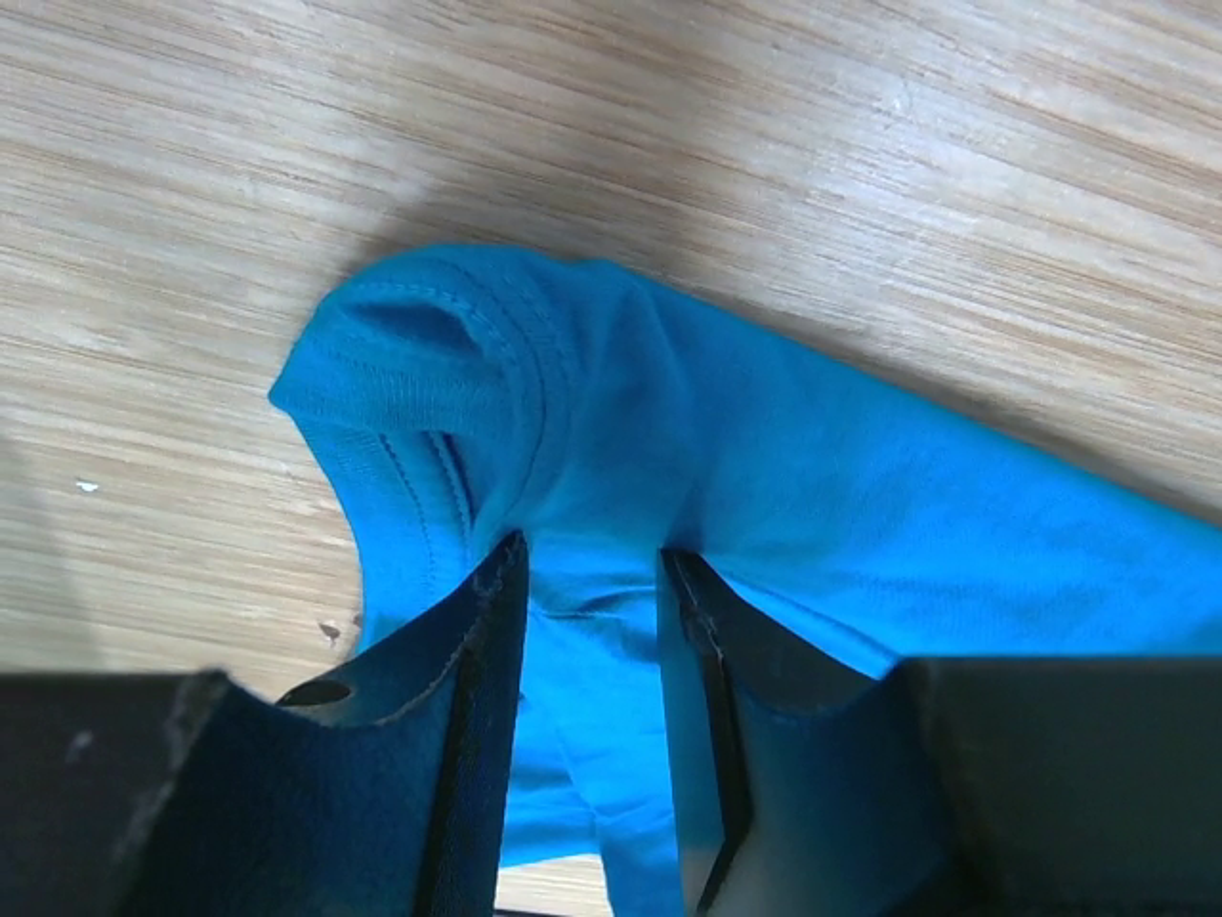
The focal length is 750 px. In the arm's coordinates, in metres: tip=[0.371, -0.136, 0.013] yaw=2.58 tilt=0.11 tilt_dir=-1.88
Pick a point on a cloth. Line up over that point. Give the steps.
Cloth: pixel (478, 392)
Spot straight below the gripper: (595, 554)
Error right in the picture ≈ -0.018 m
Error up in the picture ≈ 0.044 m
Picture right, in the arm's axes = (cos(yaw), sin(yaw)) = (cos(2.58), sin(2.58)) = (-0.846, 0.533)
Picture up, in the arm's axes = (-sin(yaw), cos(yaw)) = (-0.533, -0.846)
Move = error right * picture right + error up * picture up = -0.018 * (-0.846, 0.533) + 0.044 * (-0.533, -0.846) = (-0.008, -0.047) m
Target = tip + move = (0.371, -0.136) + (-0.008, -0.047) = (0.363, -0.183) m
Distance to move = sqrt((-0.008)^2 + (-0.047)^2) = 0.048 m
Lined up before moving (within 0.02 m)? 0.048 >= 0.02, so no
